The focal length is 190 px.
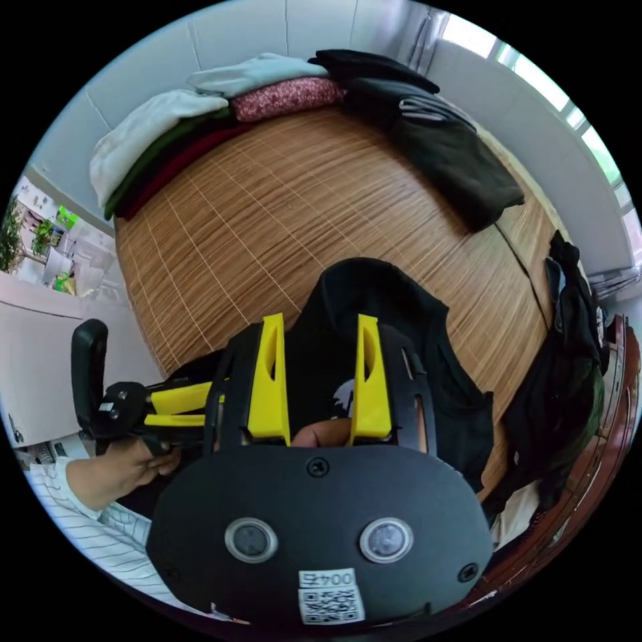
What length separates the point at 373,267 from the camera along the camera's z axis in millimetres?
214

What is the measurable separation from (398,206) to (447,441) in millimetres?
379

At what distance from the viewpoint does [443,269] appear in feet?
0.83

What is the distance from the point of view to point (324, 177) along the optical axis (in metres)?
0.27

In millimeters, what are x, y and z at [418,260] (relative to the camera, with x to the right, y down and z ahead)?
(146, -101, 254)

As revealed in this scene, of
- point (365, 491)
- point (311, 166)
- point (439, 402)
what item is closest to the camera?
point (365, 491)

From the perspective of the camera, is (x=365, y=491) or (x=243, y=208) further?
(x=243, y=208)

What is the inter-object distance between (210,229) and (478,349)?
482mm

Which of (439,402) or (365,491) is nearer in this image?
(365,491)

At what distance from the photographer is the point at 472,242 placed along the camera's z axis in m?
0.26

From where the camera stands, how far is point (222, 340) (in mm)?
232

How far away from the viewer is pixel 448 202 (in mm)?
271

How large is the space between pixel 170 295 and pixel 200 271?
0.219 ft

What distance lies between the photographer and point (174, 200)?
0.26 metres

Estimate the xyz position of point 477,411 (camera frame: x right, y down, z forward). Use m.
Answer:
(0.243, 0.133, 0.214)

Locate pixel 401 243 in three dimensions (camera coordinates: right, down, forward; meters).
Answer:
(0.121, -0.127, 0.257)

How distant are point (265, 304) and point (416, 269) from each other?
0.22 m

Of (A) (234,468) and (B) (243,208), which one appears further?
(B) (243,208)

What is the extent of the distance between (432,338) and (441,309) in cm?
4.3

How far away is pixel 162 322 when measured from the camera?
23.3 cm

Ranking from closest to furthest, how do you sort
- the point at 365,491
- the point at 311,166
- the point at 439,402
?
the point at 365,491, the point at 439,402, the point at 311,166

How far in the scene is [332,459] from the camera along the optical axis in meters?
0.05

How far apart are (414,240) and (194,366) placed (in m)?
0.37
